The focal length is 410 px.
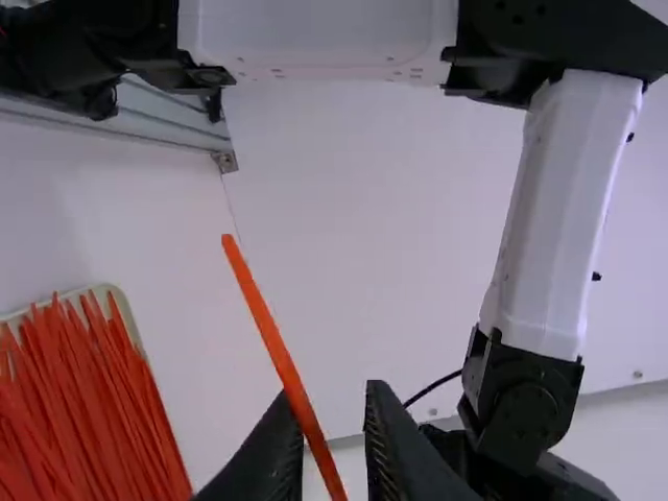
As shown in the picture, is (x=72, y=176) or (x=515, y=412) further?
(x=72, y=176)

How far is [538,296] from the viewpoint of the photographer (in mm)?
259

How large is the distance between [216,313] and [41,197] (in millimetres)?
326

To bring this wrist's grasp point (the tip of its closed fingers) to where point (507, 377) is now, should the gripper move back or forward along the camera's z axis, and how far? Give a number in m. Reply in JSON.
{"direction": "forward", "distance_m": 0.165}

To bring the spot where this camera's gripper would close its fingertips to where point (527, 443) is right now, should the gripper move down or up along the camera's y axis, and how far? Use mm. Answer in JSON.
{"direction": "down", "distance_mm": 85}

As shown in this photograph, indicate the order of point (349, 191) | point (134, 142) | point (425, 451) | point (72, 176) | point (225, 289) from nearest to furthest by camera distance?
point (425, 451) < point (72, 176) < point (134, 142) < point (225, 289) < point (349, 191)

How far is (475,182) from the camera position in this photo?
0.771 m

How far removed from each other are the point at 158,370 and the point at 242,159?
1.512 ft

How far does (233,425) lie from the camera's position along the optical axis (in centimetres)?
61.4

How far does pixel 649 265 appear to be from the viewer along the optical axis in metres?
0.770

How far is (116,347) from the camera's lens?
0.403m

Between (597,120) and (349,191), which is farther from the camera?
(349,191)

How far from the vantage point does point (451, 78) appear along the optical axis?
30.3 cm

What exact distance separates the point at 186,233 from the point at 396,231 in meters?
0.390

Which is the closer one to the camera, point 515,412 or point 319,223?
point 515,412

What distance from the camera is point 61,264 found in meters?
0.364

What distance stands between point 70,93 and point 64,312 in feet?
0.625

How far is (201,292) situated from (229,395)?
162mm

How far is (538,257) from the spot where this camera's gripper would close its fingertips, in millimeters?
211

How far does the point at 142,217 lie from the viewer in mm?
504

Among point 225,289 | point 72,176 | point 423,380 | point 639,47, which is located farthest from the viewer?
point 423,380

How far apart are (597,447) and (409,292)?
1.568ft

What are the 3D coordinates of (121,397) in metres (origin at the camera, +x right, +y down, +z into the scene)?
(-0.207, 0.137, 0.392)

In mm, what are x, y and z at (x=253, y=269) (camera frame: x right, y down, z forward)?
(-167, 29, 834)

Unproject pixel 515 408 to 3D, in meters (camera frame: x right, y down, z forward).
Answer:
(0.113, 0.096, 0.255)

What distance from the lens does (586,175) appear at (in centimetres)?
24.9

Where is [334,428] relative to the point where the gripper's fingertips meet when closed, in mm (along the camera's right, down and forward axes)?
(-2, 344, 797)
